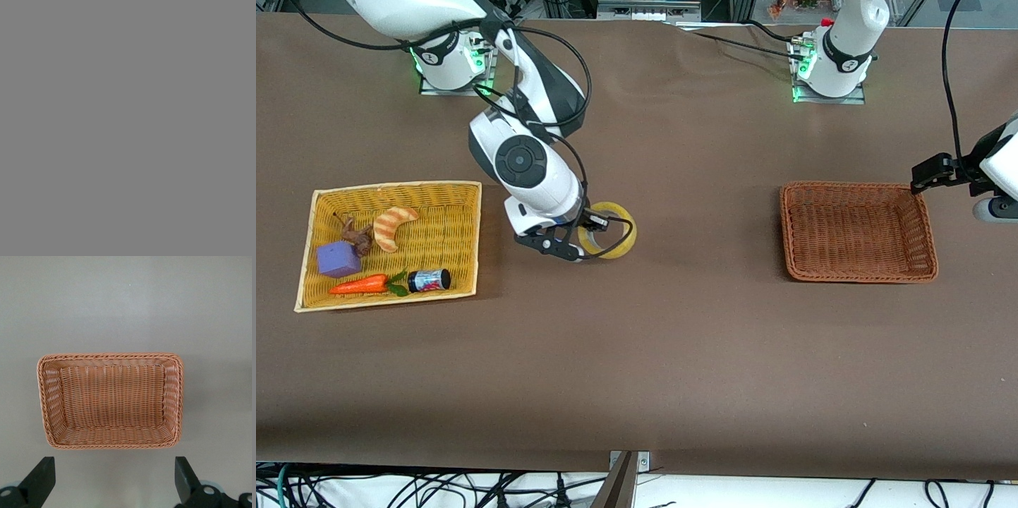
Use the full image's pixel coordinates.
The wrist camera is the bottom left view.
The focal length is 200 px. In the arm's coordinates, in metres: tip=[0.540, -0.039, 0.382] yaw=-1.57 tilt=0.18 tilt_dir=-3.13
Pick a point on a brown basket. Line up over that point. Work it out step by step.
Brown basket: at (111, 400)
Where the gripper would land: (123, 370)
Gap right in the image ≈ -0.036 m
Gap up in the image ≈ -0.082 m
Image right, in the arm's axes = (cos(yaw), sin(yaw)) = (cos(-1.57), sin(-1.57)) = (0.001, -1.000)
Image up, in the arm's axes = (-sin(yaw), cos(yaw)) = (1.000, 0.001)
Move = gap right · image right + gap up · image up = -0.036 · (0.001, -1.000) + (-0.082) · (1.000, 0.001) = (-0.082, 0.036) m
Goal = tip + move = (0.540, -0.039) + (-0.082, 0.036) = (0.458, -0.003) m
Distance to move = √((-0.082)² + 0.036²) = 0.090 m
Already lined up (within 0.02 m)? 0.090 ≥ 0.02, so no
